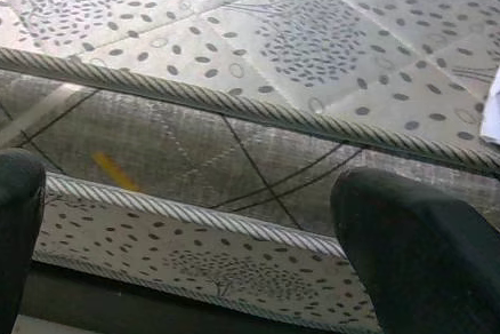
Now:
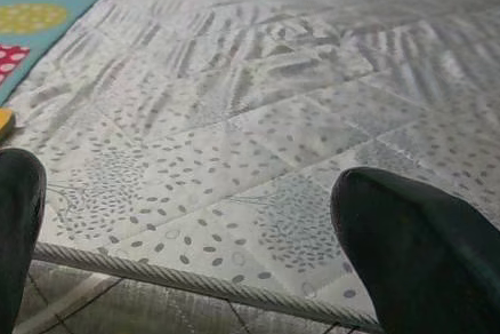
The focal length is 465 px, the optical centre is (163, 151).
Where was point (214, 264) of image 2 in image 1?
[207, 76]
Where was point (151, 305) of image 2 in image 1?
[132, 120]
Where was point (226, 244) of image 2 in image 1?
[222, 54]
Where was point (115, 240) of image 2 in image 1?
[90, 48]
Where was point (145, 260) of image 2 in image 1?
[126, 69]
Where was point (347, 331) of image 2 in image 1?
[356, 149]
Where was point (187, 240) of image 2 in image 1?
[176, 50]
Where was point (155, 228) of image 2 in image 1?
[138, 35]
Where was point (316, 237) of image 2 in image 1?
[328, 50]
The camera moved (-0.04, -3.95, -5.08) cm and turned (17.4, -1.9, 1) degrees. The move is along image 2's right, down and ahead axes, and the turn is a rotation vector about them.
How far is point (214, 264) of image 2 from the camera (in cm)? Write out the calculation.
Same point in image 1: (207, 76)
Lens distortion: small
Corrected for the turn = (207, 76) rotated by (-17.4, 1.9, -1) degrees = (223, 217)
Parallax in y = 217 - 264 = -47 px
Pixels from centre = 217 - 151 = 66 px
Depth = (focal length * move down - pixels from centre * move ahead) / parallax = (465 * (-3.95) - 66 * (-5.08)) / (-47) = (-1836.75 - (-335.28)) / (-47) = -1501.47 / (-47) = 31.9 cm
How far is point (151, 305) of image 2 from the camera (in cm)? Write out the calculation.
Same point in image 1: (132, 120)
Lens distortion: small
Corrected for the turn = (132, 120) rotated by (-17.4, 1.9, -1) degrees = (148, 264)
Parallax in y = 264 - 305 = -41 px
Pixels from centre = 264 - 151 = 113 px
Depth = (focal length * move down - pixels from centre * move ahead) / parallax = (465 * (-3.95) - 113 * (-5.08)) / (-41) = (-1836.75 - (-574.04)) / (-41) = -1262.71 / (-41) = 30.8 cm
